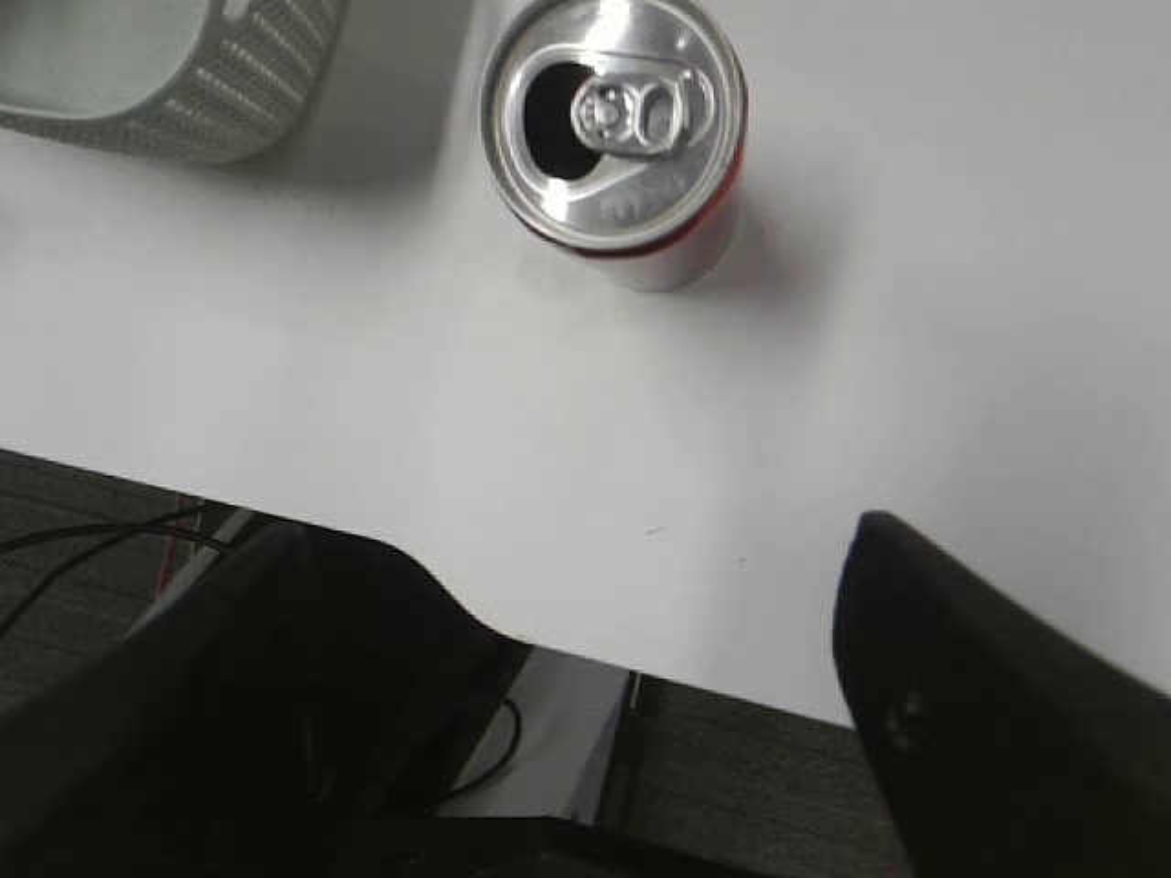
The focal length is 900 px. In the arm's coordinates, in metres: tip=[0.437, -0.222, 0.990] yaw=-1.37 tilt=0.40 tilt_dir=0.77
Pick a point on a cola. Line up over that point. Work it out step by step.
Cola: pixel (612, 139)
Going straight down, the gripper lands at: (696, 424)
Offset right in the picture: about -0.007 m
Offset up in the picture: about 0.074 m
Picture right, in the arm's axes = (cos(yaw), sin(yaw)) = (cos(-1.37), sin(-1.37)) = (0.199, -0.980)
Picture up, in the arm's axes = (-sin(yaw), cos(yaw)) = (0.980, 0.199)
Move = offset right * picture right + offset up * picture up = -0.007 * (0.199, -0.980) + 0.074 * (0.980, 0.199) = (0.071, 0.022) m
Target = tip + move = (0.437, -0.222) + (0.071, 0.022) = (0.508, -0.200) m
Distance to move = sqrt(0.071^2 + 0.022^2) = 0.074 m
Lined up before the move (within 0.02 m)? 0.074 >= 0.02, so no
